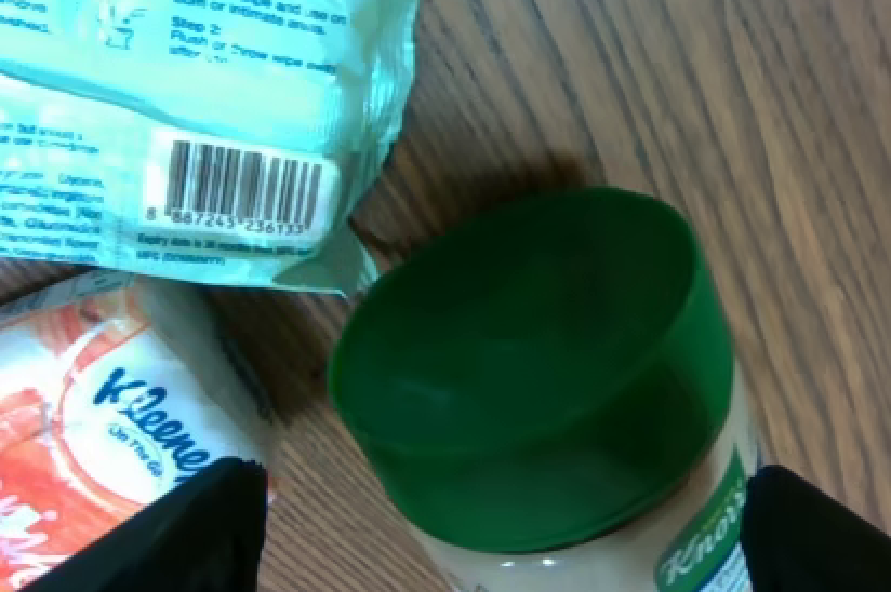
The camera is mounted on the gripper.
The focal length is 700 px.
Input: If the two objects switched spots, which would shift right in the camera's view, the green lid at (530,372) or the teal packet at (117,20)?
Output: The teal packet
Input: If a divider is placed between the green lid at (530,372) and the teal packet at (117,20), on which side of it in the image does the green lid at (530,372) end up, left or right?
Output: Right
Input: Cropping in from just one edge, from which edge, bottom or top, would the teal packet at (117,20) survive longer than the green lid at (530,372)?
Output: Bottom
